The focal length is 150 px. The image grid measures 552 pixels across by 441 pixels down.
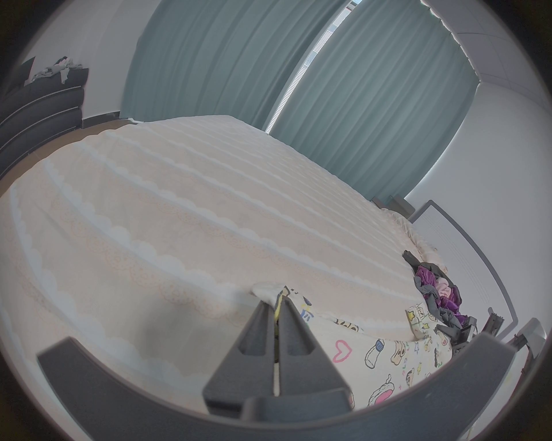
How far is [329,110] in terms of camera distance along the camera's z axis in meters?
0.984

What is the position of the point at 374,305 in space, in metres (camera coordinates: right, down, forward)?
(0.164, 0.141, 0.196)

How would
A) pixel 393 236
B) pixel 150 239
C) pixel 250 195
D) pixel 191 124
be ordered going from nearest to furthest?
1. pixel 150 239
2. pixel 250 195
3. pixel 191 124
4. pixel 393 236

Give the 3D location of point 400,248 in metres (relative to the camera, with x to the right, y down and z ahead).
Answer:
(0.609, 0.138, 0.585)

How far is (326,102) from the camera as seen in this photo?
3.112 ft

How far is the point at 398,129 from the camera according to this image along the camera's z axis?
3.292ft

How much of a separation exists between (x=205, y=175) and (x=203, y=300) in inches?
7.53

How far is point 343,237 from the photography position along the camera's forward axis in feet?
1.031

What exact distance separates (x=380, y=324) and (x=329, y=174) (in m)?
0.915

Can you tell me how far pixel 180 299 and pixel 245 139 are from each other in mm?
561

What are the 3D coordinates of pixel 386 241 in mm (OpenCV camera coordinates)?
(455, 86, 520)

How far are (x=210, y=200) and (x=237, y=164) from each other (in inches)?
6.12

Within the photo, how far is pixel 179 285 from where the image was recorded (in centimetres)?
10.1

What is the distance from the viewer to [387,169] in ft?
4.167

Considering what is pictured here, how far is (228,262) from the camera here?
13.9cm

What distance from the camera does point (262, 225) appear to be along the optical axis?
207 mm

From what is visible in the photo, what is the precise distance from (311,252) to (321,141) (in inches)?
48.30

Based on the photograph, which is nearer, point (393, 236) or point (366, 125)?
point (393, 236)

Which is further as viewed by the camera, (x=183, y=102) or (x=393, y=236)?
(x=183, y=102)

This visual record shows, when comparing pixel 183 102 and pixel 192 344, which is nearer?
pixel 192 344

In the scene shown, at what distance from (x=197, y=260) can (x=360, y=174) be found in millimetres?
1587

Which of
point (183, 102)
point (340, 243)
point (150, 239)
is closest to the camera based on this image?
point (150, 239)

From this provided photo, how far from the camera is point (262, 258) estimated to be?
16.4cm
